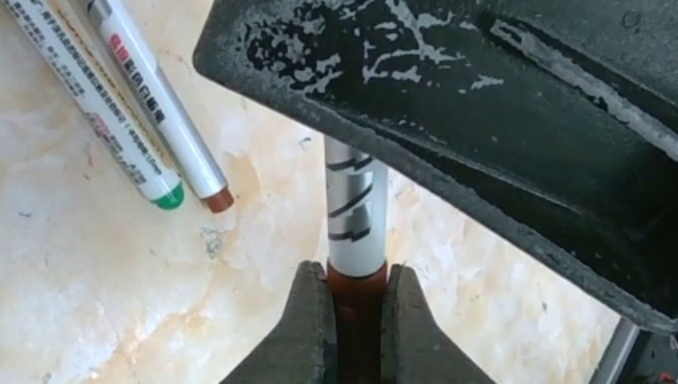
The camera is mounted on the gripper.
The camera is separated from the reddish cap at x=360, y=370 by 9.0 centimeters.
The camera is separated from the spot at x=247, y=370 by 9.0 centimeters.
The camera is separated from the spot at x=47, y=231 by 20.1 centimeters.
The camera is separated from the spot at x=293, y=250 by 27.0 centimeters.
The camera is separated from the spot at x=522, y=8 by 8.4 centimeters.
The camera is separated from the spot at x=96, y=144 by 21.2 centimeters.
